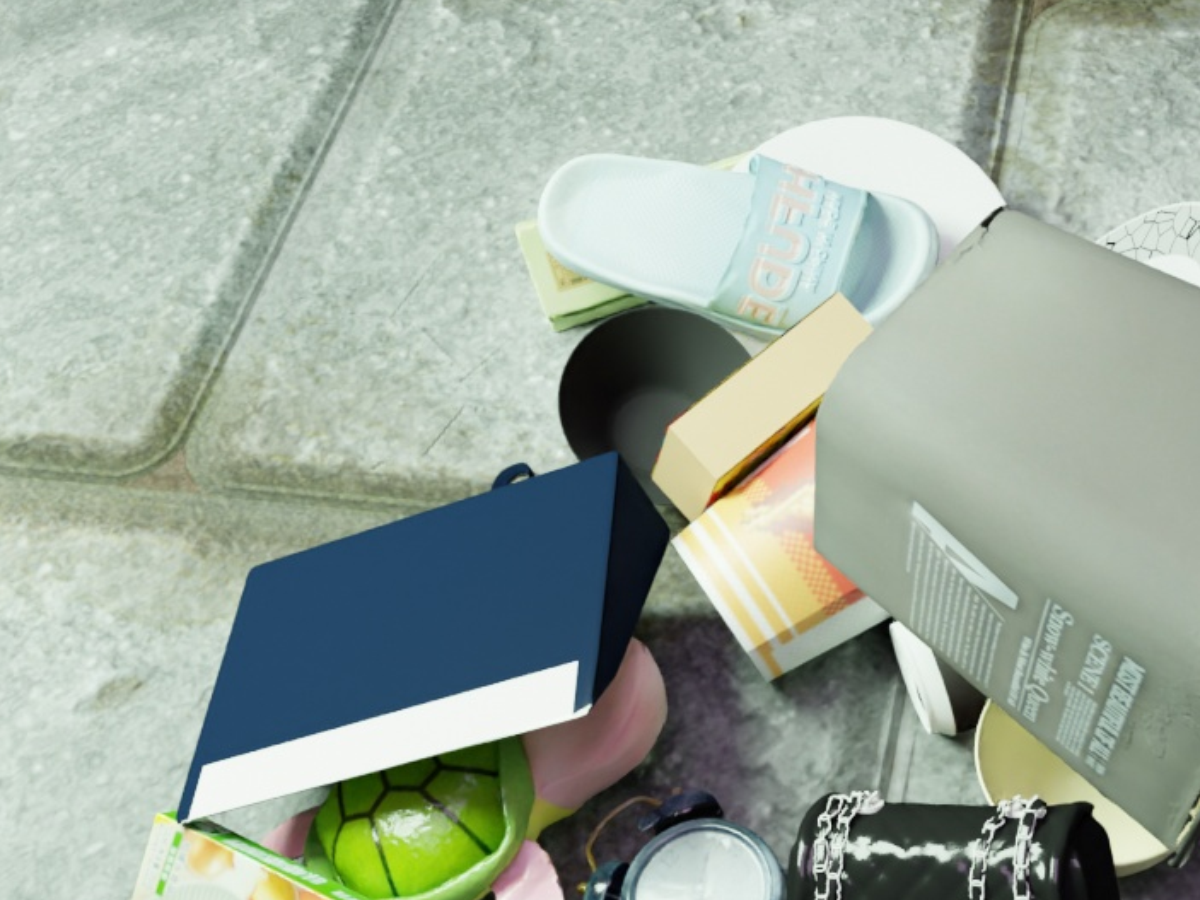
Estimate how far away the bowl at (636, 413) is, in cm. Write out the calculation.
Opposite edges: (673, 309), (583, 460)
True size ≈ 10.6 cm
Size in pixels = √((673 - 583)² + (460 - 309)²) = 176 px
Focal length ≈ 1570 px
Depth = focal length · true size / size in pixels = 1570 · 10.6 / 176 = 94.6 cm
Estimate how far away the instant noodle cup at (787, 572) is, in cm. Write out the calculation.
Opposite edges: (748, 474), (851, 639)
True size ≈ 10.6 cm
Size in pixels = √((851 - 748)² + (639 - 474)²) = 195 px
Depth = focal length · true size / size in pixels = 1570 · 10.6 / 195 = 85.3 cm
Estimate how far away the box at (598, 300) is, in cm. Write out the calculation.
Opposite edges: (513, 231), (749, 156)
True size ≈ 16.4 cm
Size in pixels = √((749 - 513)² + (231 - 156)²) = 248 px
Depth = focal length · true size / size in pixels = 1570 · 16.4 / 248 = 103.8 cm
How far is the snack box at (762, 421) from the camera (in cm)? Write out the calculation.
Opposite edges: (661, 493), (866, 319)
True size ≈ 15.1 cm
Size in pixels = √((866 - 661)² + (493 - 319)²) = 269 px
Depth = focal length · true size / size in pixels = 1570 · 15.1 / 269 = 88.1 cm
